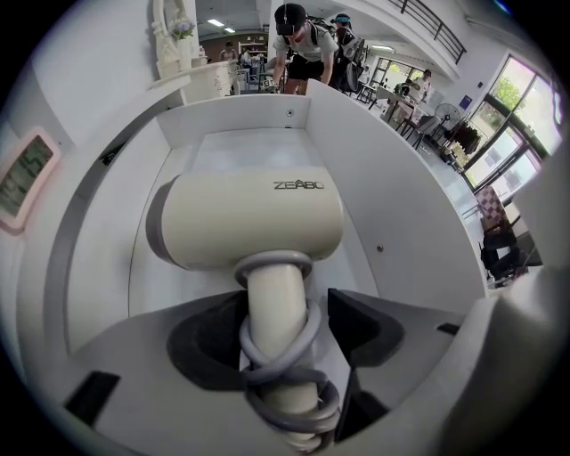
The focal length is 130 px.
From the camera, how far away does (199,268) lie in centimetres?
7.8

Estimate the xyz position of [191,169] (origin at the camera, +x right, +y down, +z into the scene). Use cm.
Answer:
(-15.0, -8.7, 17.3)

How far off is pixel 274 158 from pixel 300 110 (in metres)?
0.127

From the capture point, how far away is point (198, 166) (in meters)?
0.169

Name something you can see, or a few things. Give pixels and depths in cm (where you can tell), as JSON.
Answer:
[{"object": "grey cord", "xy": [275, 356]}, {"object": "hair dryer", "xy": [245, 222], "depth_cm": 6.4}]

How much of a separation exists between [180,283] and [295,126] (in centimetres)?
30.6

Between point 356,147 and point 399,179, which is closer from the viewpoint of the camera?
point 399,179

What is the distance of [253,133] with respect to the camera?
0.699 ft

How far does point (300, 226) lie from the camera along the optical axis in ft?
0.213

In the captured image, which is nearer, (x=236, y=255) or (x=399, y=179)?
(x=236, y=255)

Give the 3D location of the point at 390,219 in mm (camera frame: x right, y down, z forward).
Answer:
(86, -5, 97)

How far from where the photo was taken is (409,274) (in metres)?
0.080

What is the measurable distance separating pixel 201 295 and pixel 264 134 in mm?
254

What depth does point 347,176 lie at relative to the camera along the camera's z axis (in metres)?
0.145

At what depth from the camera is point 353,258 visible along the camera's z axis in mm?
127

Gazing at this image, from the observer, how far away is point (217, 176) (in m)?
0.060

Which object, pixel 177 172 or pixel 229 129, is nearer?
pixel 177 172

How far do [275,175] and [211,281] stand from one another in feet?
0.355
